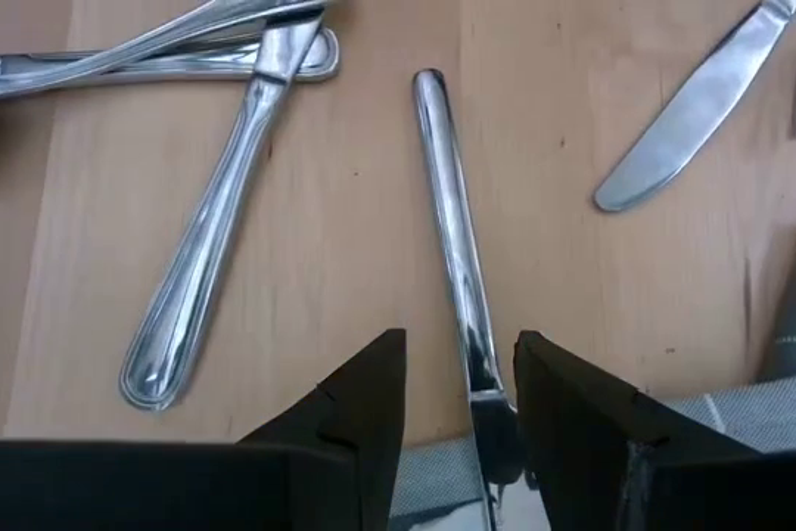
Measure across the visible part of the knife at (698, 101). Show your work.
Physical size ≈ 1.9 cm
Opposite edges: (681, 87), (723, 122)
Size in pixels = sqrt((723 - 681)^2 + (122 - 87)^2) = 55 px
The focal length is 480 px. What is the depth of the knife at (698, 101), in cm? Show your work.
Depth = focal length * physical size / size in pixels = 480 * 1.9 / 55 = 16.6 cm
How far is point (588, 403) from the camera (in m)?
0.07
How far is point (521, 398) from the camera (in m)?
0.10
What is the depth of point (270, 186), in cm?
16.0
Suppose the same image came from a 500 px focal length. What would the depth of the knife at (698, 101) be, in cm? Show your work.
Depth = focal length * physical size / size in pixels = 500 * 1.9 / 55 = 17.3 cm
